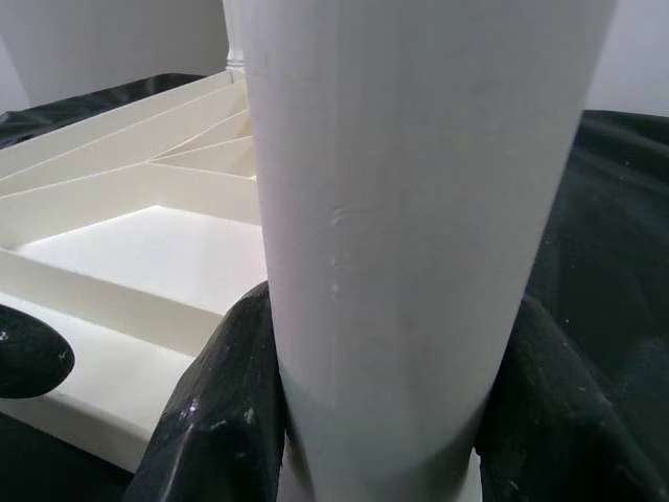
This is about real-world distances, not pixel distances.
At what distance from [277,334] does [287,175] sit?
0.025 meters

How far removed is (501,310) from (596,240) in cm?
30.1

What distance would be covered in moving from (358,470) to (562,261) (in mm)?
266

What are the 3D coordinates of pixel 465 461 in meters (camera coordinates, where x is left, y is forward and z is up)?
(-0.022, 0.070, -0.036)

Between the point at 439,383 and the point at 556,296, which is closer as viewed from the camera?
the point at 439,383

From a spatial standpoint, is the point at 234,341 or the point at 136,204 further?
the point at 136,204

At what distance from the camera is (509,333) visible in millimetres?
63

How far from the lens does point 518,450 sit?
0.199ft

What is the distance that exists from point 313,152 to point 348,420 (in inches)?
1.50

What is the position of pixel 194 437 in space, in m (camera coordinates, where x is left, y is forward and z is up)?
(0.018, 0.055, -0.025)

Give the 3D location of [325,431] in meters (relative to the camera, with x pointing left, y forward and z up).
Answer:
(0.001, 0.064, -0.028)

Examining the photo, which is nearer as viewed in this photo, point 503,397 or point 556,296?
point 503,397

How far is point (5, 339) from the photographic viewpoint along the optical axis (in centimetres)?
10.2

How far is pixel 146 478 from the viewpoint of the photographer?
0.055 metres

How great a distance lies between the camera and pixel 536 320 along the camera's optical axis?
0.219ft

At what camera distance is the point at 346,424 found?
0.201 feet

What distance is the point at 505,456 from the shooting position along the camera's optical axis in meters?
0.063

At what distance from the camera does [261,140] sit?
5.5 centimetres

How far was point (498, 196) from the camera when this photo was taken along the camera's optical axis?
51mm

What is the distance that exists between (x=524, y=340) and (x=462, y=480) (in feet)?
0.092

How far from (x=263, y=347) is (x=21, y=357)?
78 mm
